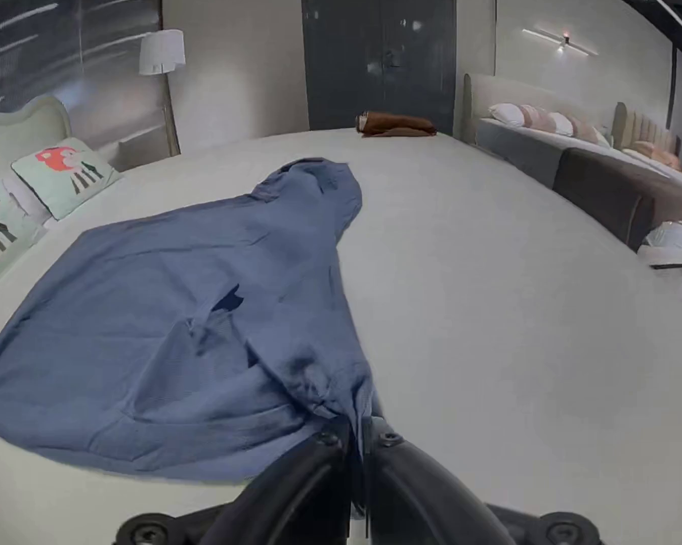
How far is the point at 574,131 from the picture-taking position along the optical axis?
6.640 ft

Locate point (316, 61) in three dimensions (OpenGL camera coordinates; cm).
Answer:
(-26.5, 199.9, -227.3)

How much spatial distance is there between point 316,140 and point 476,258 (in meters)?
0.844

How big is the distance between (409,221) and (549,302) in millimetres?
198

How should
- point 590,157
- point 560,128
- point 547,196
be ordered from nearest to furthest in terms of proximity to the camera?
point 547,196 < point 590,157 < point 560,128

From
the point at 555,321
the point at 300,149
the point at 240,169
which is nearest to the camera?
the point at 555,321

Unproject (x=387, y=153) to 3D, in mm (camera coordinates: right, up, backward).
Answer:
(117, 309, -702)

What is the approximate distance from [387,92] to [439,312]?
9.585 ft

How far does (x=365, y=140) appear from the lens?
2.931 ft

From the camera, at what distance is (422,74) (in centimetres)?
236.3

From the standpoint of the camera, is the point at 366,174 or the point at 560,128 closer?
the point at 366,174

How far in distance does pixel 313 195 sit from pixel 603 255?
1.366 feet

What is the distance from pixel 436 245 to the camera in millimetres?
306

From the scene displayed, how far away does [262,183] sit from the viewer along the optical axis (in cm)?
45.8

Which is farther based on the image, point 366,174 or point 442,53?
point 442,53

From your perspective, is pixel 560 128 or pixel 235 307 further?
pixel 560 128

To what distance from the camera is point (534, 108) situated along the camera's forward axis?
2.071 m

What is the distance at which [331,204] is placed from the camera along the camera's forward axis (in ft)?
1.293

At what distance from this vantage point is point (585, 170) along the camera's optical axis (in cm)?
111.7

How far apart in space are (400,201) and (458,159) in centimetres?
37.2

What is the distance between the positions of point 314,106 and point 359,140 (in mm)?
2036

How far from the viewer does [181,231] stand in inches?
14.71

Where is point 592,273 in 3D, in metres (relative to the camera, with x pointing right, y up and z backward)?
(0.289, 0.005, -0.248)
